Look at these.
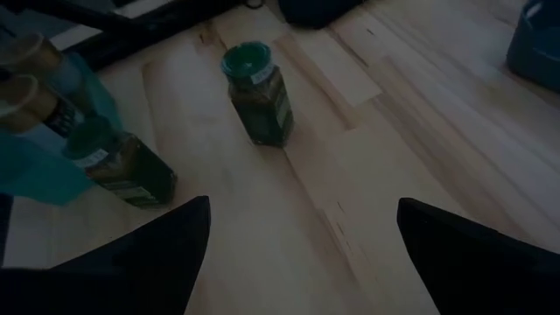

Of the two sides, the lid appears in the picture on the left.
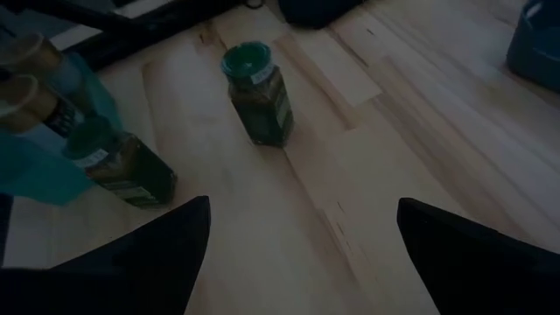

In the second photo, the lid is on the left.
